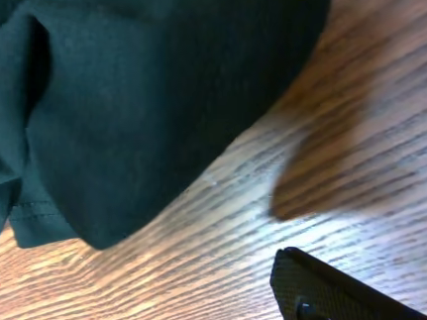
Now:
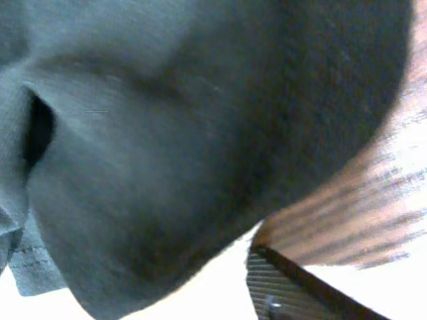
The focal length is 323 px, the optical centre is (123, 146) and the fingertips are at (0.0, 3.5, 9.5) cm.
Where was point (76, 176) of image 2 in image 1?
[71, 111]
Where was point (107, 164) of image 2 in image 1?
[98, 96]
